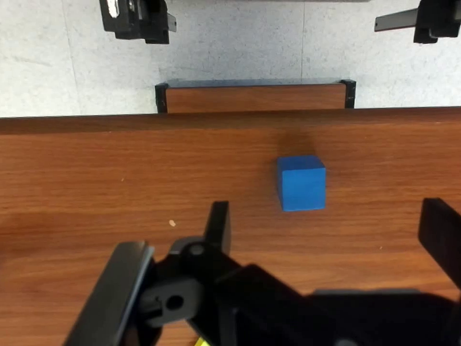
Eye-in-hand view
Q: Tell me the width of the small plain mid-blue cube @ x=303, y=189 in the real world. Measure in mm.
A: The physical width of the small plain mid-blue cube @ x=303, y=189 comes out to 31 millimeters.
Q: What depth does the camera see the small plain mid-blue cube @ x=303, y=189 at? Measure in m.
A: The range from the camera to the small plain mid-blue cube @ x=303, y=189 is 0.225 meters.
